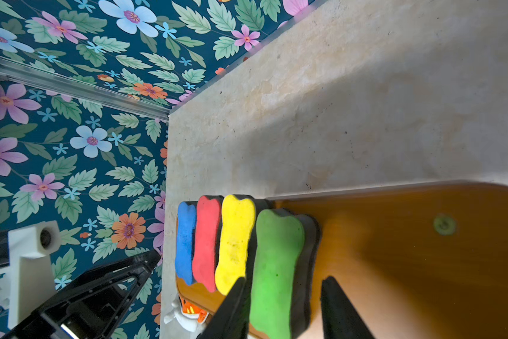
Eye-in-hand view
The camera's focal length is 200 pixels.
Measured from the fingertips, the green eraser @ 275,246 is 2.4 cm away.
